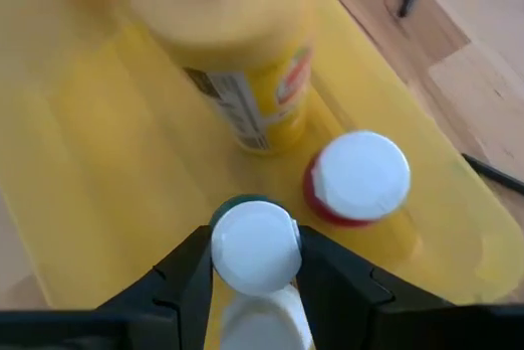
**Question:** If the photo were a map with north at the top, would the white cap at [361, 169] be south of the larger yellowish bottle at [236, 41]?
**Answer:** Yes

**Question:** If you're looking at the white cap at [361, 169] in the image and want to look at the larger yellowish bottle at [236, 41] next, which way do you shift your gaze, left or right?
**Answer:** Left

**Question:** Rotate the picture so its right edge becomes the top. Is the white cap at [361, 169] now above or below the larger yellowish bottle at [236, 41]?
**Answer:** Above

